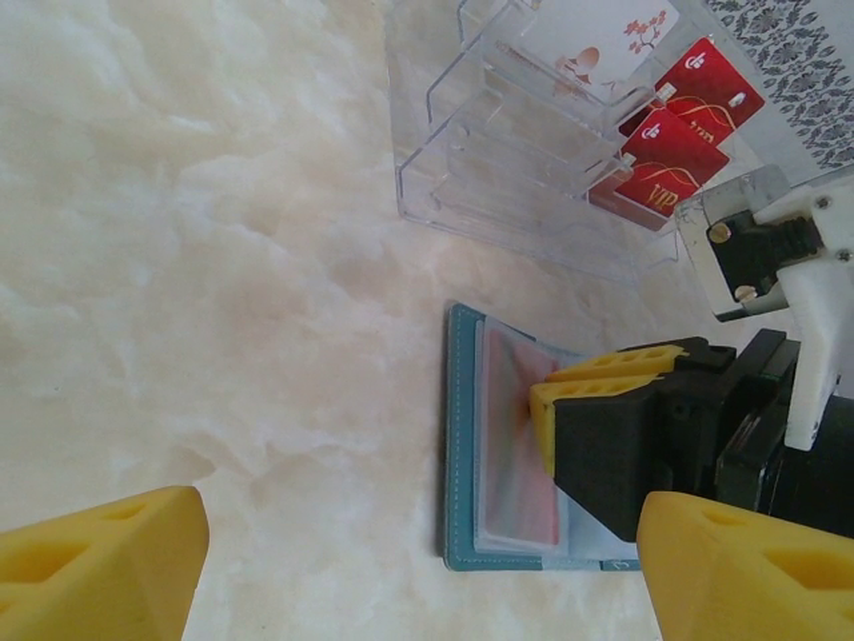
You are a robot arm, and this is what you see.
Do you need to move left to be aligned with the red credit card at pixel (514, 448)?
no
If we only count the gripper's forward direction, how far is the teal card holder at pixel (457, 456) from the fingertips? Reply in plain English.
Projected onto the approach axis, the distance from the fingertips to the teal card holder at pixel (457, 456) comes to 8.8 centimeters.
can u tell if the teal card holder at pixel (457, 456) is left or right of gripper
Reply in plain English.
Relative to my fingers, the teal card holder at pixel (457, 456) is on my right.
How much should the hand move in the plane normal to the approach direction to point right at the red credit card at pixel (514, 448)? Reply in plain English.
The in-plane displacement from the gripper axis to the red credit card at pixel (514, 448) amounts to 3.9 centimeters right and 7.2 centimeters down.
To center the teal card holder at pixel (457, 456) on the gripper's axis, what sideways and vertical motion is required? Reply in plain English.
To center the teal card holder at pixel (457, 456) on the tool axis, the gripper moves 1.3 centimeters right and 6.0 centimeters down.
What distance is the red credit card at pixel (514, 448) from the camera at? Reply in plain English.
Along the camera's viewing axis, the red credit card at pixel (514, 448) is 22.1 centimeters out.
